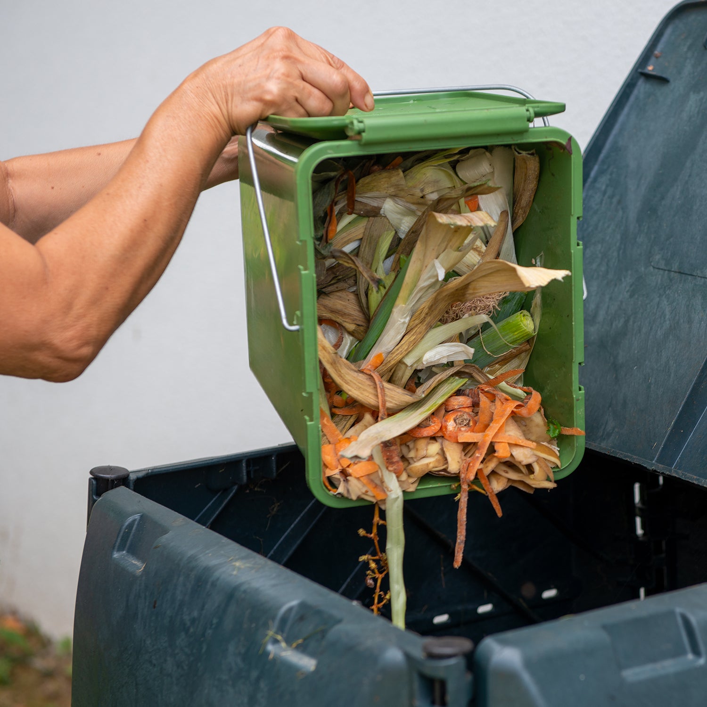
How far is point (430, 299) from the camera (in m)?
1.294
